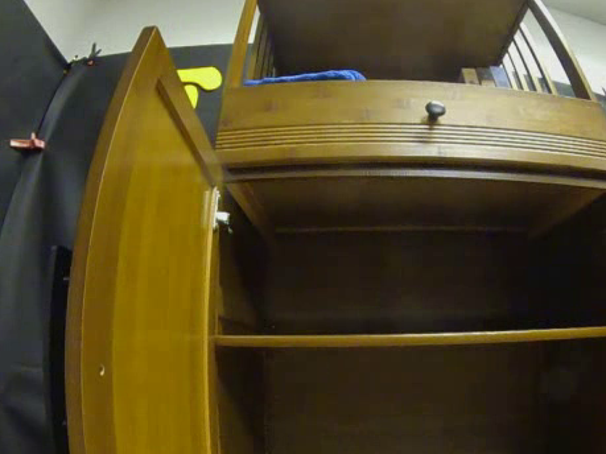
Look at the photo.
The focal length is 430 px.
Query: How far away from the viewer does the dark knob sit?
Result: 512 mm
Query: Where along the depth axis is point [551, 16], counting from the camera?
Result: 630 mm
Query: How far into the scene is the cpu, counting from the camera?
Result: Not in the image
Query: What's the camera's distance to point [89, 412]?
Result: 179 mm
